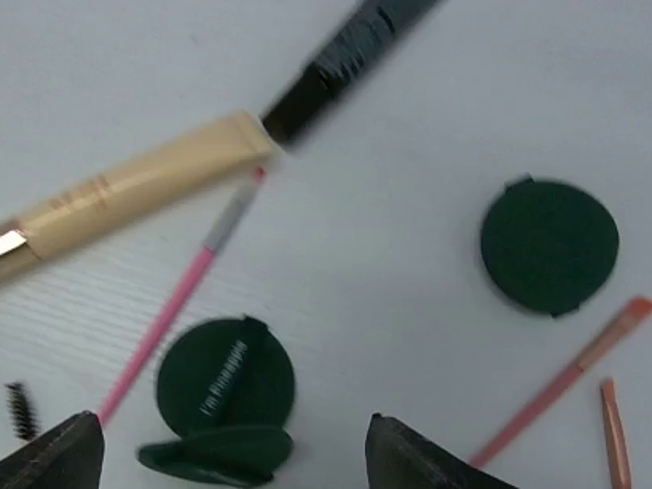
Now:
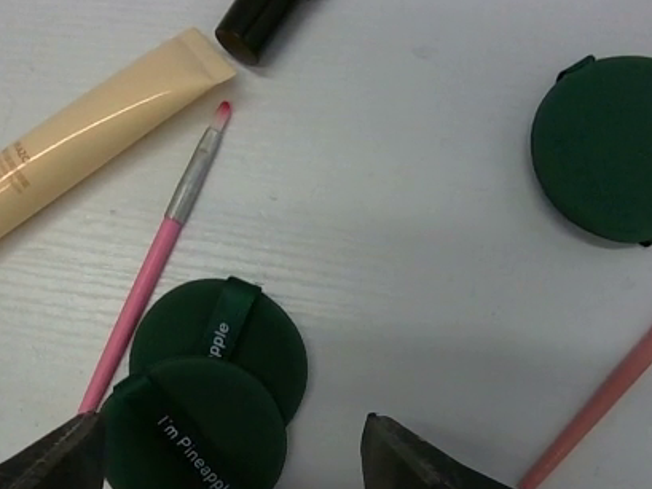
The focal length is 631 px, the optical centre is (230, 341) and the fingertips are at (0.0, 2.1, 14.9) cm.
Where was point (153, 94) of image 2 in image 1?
[211, 155]
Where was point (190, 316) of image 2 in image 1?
[213, 332]
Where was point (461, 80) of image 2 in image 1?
[436, 179]
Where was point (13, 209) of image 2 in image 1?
[89, 224]
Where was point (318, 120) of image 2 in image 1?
[328, 193]
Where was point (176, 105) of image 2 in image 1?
[224, 165]
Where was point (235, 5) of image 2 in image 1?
[278, 100]
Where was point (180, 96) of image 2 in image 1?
[230, 159]
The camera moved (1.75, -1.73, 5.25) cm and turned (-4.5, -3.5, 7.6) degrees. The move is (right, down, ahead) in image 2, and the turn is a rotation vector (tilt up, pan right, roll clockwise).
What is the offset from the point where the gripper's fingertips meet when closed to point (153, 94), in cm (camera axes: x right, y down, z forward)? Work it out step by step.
Same point in image 1: (211, 155)
Lens distortion: small
Without the rotation = (211, 155) rotated by (4.5, 3.5, -7.6) degrees = (221, 102)
Parallax in x = 221 − 153 = 68 px
Pixels from centre = 221 − 230 = -9 px
Depth = (focal length × move right − pixels from centre × move ahead) ÷ parallax = (631 × 1.75 − (-9) × 5.25) ÷ 68 = (1104.25 − (-47.25)) ÷ 68 = 1151.5 ÷ 68 = 16.9 cm
Right of the camera = (x − centre x) × depth ÷ focal length = (153 − 230) × 16.9 ÷ 631 = -2.1 cm
Down from the camera = (y − centre y) × depth ÷ focal length = (94 − 341) × 16.9 ÷ 631 = -6.6 cm
From the fingertips = (right, down, depth) − fingertips = (-2.1, -6.6, 16.9) − (0.0, 2.1, 14.9) = (-2.1, -8.7, 2.0) cm
Between the fingers? no
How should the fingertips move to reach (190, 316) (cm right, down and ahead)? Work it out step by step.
Same point in image 1: (213, 332)
Lens distortion: small
Without the rotation = (213, 332) rotated by (4.5, 3.5, -7.6) degrees = (247, 282)
Parallax in x = 247 − 190 = 57 px
Pixels from centre = 247 − 230 = 17 px
Depth = (focal length × move right − pixels from centre × move ahead) ÷ parallax = (631 × 1.75 − 17 × 5.25) ÷ 57 = (1104.25 − 89.25) ÷ 57 = 1015 ÷ 57 = 17.8 cm
Right of the camera = (x − centre x) × depth ÷ focal length = (190 − 230) × 17.8 ÷ 631 = -1.1 cm
Down from the camera = (y − centre y) × depth ÷ focal length = (316 − 341) × 17.8 ÷ 631 = -0.7 cm
From the fingertips = (right, down, depth) − fingertips = (-1.1, -0.7, 17.8) − (0.0, 2.1, 14.9) = (-1.1, -2.8, 2.9) cm
Between the fingers? no
